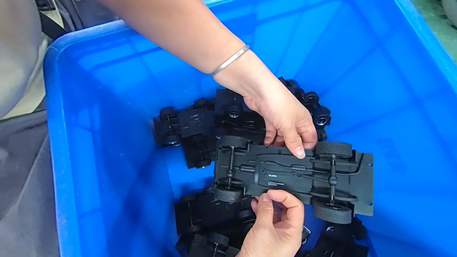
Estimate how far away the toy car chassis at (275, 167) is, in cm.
24.5
